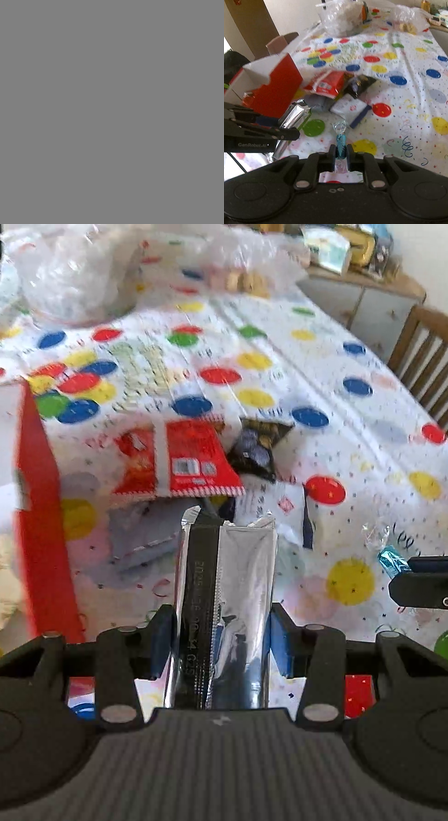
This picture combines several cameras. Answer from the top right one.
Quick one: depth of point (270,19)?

Approximately 180.4cm

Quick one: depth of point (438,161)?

Approximately 16.2cm

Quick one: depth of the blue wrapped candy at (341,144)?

Approximately 12.4cm

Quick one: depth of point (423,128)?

Approximately 20.6cm

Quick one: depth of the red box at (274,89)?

Approximately 27.5cm

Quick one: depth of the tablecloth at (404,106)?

Approximately 24.4cm

